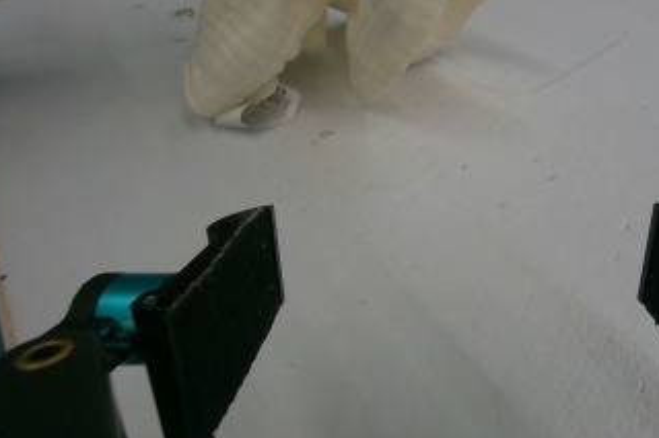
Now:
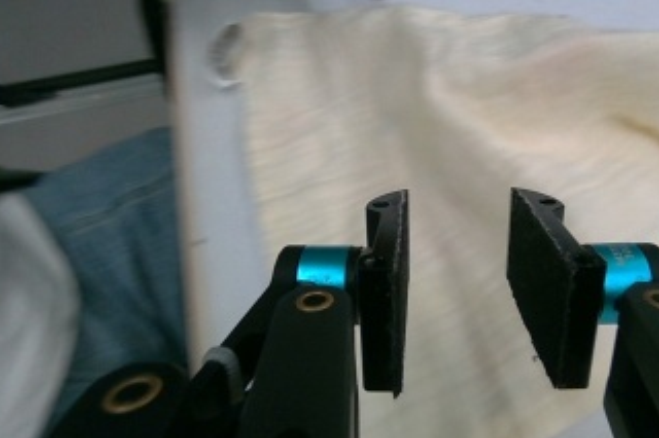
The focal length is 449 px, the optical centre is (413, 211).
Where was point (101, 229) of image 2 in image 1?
out of view
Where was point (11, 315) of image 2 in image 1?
out of view
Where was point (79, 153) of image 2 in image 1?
out of view
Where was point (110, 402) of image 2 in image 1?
on the gripper
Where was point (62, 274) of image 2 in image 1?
out of view
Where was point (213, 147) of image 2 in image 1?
[16, 190]
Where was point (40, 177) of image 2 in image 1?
out of view
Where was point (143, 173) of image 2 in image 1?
out of view
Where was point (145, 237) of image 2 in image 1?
out of view
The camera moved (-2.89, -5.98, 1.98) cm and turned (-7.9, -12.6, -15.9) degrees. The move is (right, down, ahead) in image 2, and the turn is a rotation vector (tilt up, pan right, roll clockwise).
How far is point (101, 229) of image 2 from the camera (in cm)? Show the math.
Match in image 1: out of view, so can't triangulate
Depth ≈ 30.2 cm
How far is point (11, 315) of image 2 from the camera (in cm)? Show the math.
Match in image 1: out of view, so can't triangulate
Depth ≈ 22.7 cm
